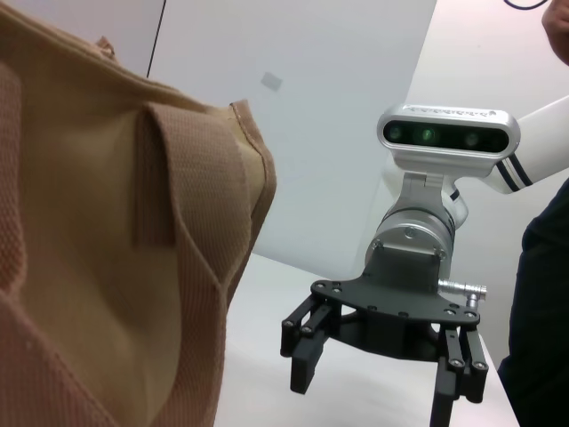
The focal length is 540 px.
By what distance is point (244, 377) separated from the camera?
43.4 centimetres

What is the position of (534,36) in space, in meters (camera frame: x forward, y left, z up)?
(1.522, -0.713, 0.499)

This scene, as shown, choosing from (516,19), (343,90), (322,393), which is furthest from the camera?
(516,19)

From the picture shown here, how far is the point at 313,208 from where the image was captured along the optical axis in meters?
0.858

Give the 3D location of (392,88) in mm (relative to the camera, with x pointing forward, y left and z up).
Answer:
(807, -169, 189)

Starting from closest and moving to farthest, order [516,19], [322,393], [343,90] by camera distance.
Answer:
[322,393], [343,90], [516,19]

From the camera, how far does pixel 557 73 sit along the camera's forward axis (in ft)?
5.030

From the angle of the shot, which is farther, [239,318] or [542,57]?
[542,57]

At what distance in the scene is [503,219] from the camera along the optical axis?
1.673 meters

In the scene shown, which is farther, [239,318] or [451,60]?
[451,60]

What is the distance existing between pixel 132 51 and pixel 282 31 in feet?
0.769

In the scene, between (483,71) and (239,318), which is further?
(483,71)

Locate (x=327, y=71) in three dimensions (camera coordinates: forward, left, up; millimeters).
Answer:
(823, -74, 219)

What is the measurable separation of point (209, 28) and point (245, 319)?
1.642 ft

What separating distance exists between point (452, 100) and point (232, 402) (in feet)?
4.573

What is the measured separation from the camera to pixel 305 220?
2.833ft

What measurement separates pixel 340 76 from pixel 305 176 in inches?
6.34

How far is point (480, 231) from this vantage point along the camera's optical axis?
1.690 m

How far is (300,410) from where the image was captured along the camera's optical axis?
0.407 m

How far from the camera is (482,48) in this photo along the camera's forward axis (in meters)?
1.550

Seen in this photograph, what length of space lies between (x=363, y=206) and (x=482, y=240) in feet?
3.257

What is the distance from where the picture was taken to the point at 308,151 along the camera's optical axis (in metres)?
0.848

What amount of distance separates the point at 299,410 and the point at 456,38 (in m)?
1.408
